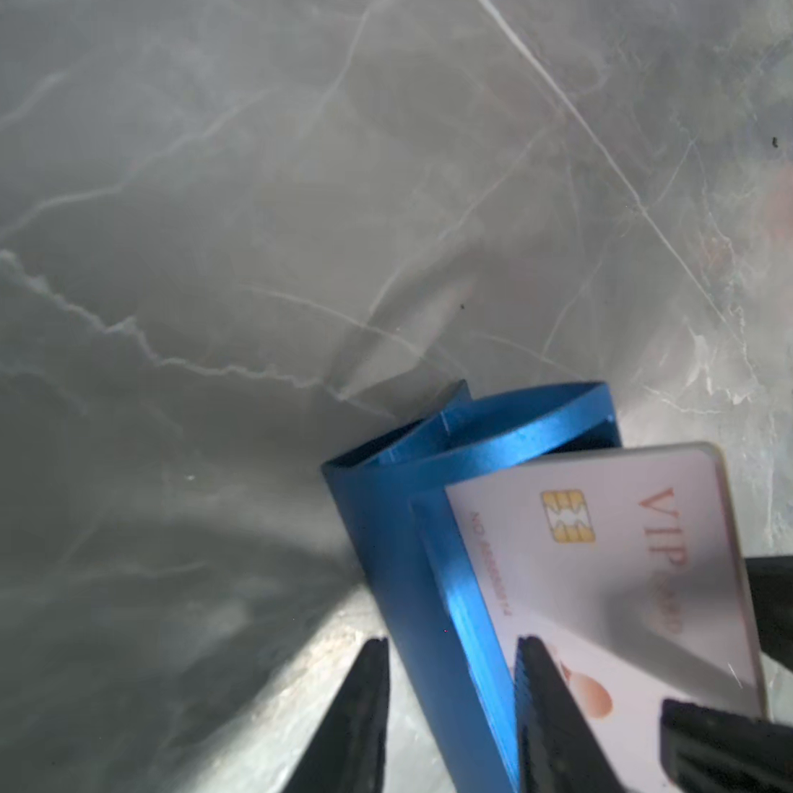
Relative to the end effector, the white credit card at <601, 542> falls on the right.
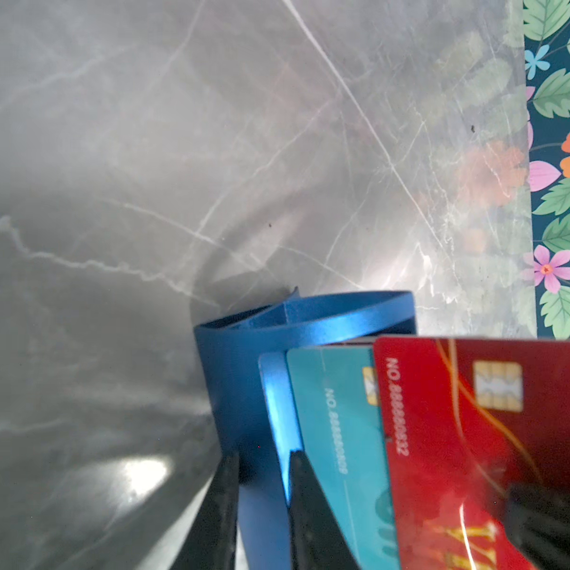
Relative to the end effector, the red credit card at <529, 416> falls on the right.
